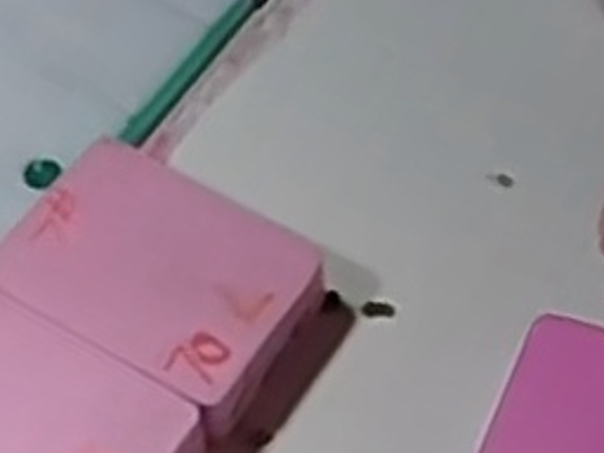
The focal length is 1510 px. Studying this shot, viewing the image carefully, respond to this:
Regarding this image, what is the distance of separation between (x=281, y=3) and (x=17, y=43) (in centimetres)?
8.1

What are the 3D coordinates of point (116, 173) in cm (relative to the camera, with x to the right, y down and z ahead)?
(-4.8, -1.4, 40.5)

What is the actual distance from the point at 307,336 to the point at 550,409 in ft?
0.25

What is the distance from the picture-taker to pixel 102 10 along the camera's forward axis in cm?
45.7

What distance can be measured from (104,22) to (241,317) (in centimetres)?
11.7

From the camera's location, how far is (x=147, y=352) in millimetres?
378

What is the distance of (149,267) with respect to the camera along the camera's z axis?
39.0 cm

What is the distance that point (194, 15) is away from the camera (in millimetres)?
454

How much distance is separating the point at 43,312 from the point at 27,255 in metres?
0.02

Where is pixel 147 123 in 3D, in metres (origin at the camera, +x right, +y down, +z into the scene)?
(-0.044, -0.029, 0.437)

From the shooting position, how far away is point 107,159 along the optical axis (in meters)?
0.41

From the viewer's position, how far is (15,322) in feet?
1.25

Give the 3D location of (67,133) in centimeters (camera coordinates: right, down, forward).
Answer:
(-6.5, -2.6, 43.2)

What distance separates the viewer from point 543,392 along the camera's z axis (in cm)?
36.1

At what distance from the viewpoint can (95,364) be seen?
1.234ft

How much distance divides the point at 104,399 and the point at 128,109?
9.9cm

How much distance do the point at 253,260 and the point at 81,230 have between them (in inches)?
1.77

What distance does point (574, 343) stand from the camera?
0.37 metres
